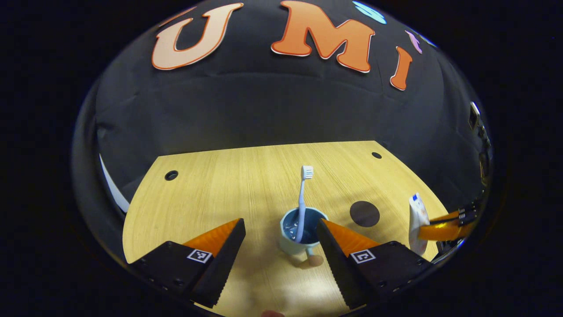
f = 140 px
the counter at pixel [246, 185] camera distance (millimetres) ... 394
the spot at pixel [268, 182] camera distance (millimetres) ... 411
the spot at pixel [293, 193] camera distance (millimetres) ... 382
